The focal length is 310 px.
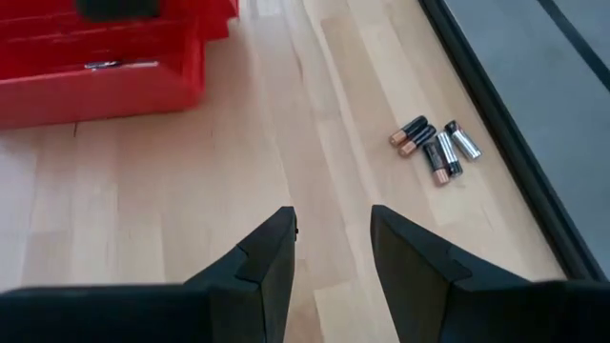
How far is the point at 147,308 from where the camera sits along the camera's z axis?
0.113 ft

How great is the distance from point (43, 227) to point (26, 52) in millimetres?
204

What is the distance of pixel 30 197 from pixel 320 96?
1.153 ft

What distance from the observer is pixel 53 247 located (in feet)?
1.05

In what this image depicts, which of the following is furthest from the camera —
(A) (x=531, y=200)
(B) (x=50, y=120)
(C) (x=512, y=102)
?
(C) (x=512, y=102)

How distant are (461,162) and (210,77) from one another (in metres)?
0.32

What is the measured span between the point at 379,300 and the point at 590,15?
2.02m

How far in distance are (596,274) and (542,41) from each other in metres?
1.64

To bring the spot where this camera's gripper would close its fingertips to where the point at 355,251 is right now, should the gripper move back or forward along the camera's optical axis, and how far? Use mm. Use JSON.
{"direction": "forward", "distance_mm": 202}

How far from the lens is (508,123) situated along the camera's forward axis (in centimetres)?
34.4

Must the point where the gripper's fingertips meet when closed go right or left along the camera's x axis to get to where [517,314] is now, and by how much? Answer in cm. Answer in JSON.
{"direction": "right", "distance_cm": 1.9}

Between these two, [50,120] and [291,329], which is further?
[50,120]

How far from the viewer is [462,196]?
328 mm

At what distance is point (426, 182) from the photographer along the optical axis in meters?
0.34

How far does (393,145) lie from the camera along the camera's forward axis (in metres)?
0.35

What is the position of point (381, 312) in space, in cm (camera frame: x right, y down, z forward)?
(7.3, 13.2, 28.8)

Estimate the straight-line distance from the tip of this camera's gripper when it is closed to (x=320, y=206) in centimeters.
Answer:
22.2

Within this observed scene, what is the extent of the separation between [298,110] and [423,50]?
188 millimetres

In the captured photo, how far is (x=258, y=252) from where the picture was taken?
7.1 centimetres

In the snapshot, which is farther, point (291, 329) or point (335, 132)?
point (335, 132)

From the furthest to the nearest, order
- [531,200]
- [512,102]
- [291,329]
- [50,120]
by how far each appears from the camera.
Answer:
1. [512,102]
2. [50,120]
3. [531,200]
4. [291,329]

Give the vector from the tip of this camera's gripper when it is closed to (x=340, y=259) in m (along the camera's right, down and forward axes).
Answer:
(0.026, 0.070, 0.199)

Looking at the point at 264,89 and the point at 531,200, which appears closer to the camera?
the point at 531,200

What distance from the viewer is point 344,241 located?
0.32m

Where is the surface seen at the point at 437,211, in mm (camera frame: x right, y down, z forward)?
(139, 44, 323)

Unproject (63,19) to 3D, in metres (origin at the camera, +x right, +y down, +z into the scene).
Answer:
(-0.264, -0.166, 0.338)

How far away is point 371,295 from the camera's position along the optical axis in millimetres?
294
